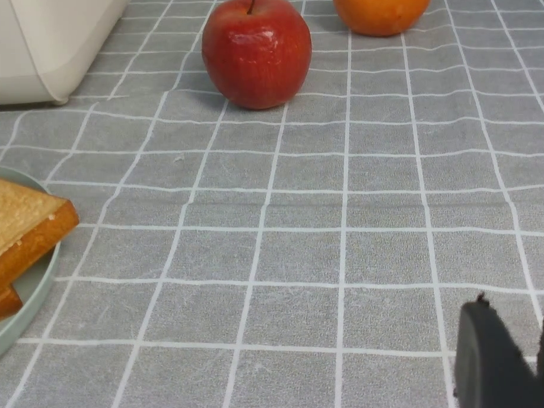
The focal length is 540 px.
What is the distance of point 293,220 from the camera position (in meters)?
0.341

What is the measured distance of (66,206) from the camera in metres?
0.303

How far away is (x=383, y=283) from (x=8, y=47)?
31.9 centimetres

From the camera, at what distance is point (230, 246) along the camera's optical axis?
32.8 cm

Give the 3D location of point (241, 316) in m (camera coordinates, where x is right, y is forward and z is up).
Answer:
(-0.016, 0.287, -0.060)

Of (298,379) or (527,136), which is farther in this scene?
(527,136)

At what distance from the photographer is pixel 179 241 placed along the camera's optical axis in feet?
1.094

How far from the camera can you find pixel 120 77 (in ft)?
1.605

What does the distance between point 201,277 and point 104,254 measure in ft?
0.209

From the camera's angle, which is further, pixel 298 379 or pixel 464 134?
pixel 464 134

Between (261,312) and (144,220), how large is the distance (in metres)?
0.108

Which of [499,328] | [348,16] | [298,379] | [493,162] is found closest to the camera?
[499,328]

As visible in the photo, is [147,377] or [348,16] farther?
[348,16]

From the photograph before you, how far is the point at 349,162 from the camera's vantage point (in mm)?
383

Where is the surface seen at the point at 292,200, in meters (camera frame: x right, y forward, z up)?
(0.013, 0.356, 0.002)

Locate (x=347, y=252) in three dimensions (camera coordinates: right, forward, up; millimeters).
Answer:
(45, 318, -29)

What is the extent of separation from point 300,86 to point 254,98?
0.141 ft

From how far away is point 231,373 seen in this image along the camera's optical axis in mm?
262

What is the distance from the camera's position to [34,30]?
0.399m

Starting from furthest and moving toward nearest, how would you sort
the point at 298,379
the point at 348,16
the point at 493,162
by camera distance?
1. the point at 348,16
2. the point at 493,162
3. the point at 298,379

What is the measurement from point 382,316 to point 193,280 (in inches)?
4.24

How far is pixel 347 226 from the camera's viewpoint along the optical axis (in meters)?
0.335

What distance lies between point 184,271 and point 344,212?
0.351 feet
